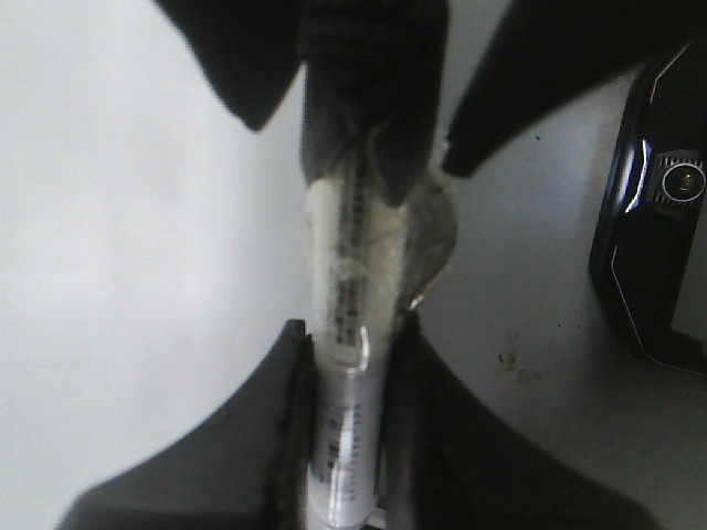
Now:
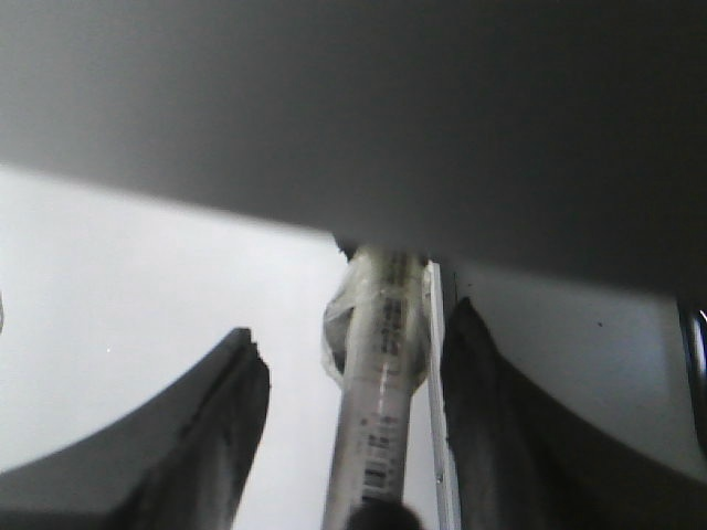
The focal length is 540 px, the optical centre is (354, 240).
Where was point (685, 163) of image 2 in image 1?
moved
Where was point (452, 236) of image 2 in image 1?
moved
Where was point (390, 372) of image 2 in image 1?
moved
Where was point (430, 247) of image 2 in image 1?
moved
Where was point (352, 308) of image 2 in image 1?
moved
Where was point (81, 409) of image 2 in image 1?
out of view
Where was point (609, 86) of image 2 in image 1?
moved
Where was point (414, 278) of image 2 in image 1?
moved
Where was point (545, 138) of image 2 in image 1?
moved
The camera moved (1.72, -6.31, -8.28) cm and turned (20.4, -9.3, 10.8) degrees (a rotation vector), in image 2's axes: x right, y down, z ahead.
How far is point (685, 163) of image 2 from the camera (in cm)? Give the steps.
In image 1: it moved, so can't triangulate
Depth by eye ≈ 8.7 cm
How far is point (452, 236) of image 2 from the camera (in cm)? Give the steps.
In image 1: it moved, so can't triangulate
Depth by eye ≈ 10.8 cm
